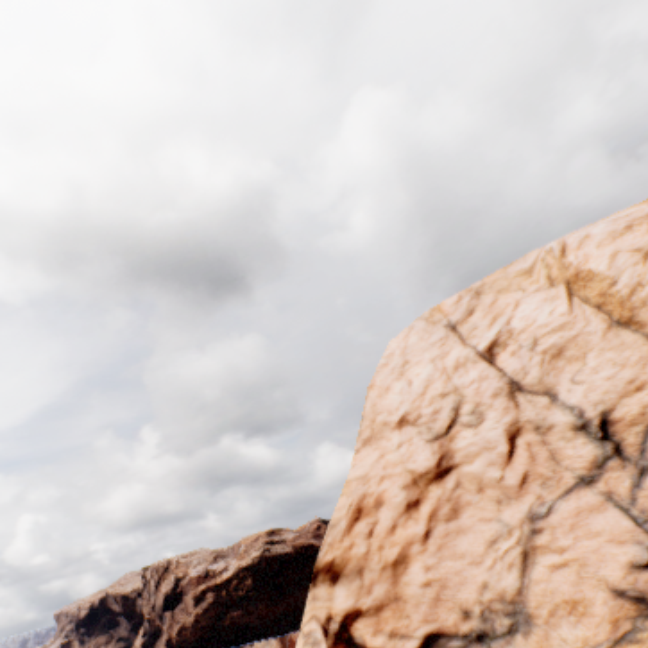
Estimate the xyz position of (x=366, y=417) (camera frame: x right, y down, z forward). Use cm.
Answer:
(307, 749, 4349)

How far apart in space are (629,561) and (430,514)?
37.8ft

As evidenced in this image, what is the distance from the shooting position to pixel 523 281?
4087cm

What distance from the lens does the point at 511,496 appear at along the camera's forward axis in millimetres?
32692

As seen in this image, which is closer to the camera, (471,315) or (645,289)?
(645,289)

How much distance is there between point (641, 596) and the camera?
984 inches

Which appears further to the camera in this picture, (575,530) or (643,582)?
(575,530)

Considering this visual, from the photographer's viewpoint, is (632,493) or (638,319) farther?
(638,319)

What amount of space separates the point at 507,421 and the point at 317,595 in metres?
16.4

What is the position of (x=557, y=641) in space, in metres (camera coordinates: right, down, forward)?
(11.23, 15.44, 26.48)

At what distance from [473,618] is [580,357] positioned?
1575 centimetres

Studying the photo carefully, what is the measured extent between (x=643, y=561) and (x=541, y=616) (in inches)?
214

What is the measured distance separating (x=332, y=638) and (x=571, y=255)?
26888mm

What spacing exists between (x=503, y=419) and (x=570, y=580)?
10699 millimetres

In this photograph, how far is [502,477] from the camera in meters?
33.8

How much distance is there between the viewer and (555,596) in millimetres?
27491

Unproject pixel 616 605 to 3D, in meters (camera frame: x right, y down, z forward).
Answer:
(13.17, 12.90, 25.34)

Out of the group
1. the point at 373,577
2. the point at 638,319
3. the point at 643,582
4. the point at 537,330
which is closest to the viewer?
the point at 643,582

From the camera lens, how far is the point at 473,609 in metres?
30.4

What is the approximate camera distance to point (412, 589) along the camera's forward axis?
108 feet

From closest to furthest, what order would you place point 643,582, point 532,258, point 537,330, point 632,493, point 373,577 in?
point 643,582
point 632,493
point 373,577
point 537,330
point 532,258

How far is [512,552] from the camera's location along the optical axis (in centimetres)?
3039

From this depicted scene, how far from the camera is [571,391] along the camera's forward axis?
33.3 metres
